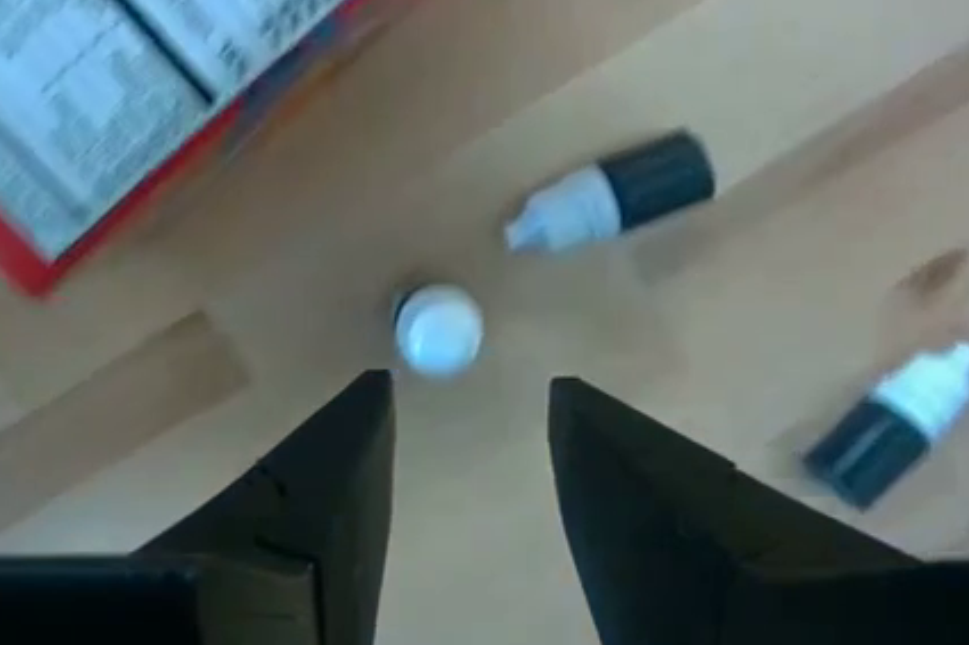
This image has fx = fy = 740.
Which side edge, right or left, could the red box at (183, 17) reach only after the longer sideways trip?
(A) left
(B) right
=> B
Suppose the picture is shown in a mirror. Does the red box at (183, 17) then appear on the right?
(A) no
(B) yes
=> B
